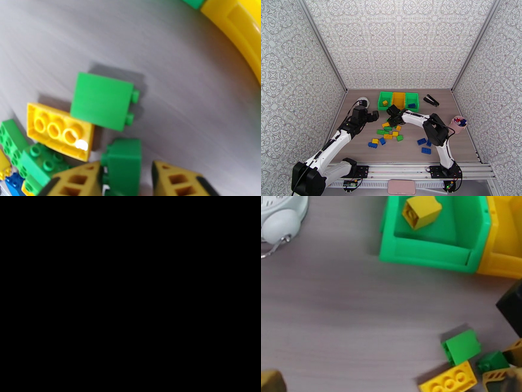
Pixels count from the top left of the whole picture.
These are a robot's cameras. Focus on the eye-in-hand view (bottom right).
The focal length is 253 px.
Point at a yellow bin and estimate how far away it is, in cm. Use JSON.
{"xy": [515, 224], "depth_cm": 38.5}
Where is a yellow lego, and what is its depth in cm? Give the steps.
Position in the image: (421, 210)
Edge pixels: (406, 221), (435, 198)
Span in the image = sqrt((435 - 406)^2 + (221 - 198)^2) = 37 px
Physical span: about 4.9 cm
Distance from the camera = focal length * physical span / span in the image = 253 * 4.9 / 37 = 33.5 cm
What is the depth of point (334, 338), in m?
0.259
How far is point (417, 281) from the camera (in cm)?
30.8
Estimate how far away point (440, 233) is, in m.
0.343
